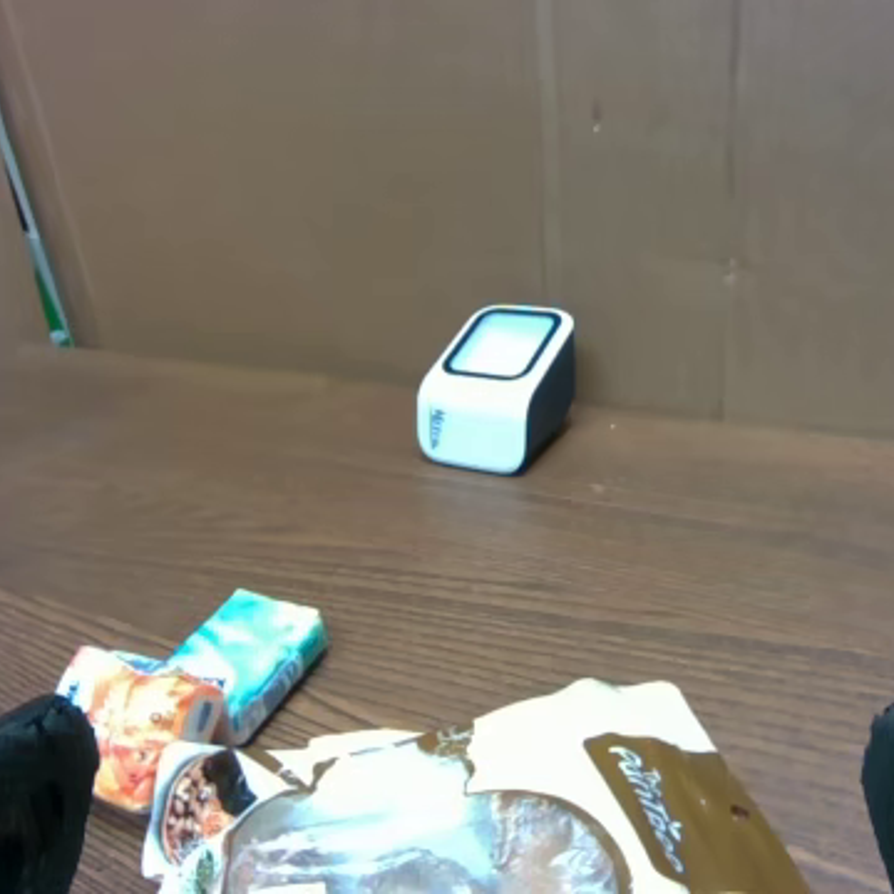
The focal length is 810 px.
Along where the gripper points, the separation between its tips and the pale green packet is 0.232 meters.
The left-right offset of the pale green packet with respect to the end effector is 0.108 meters to the left.
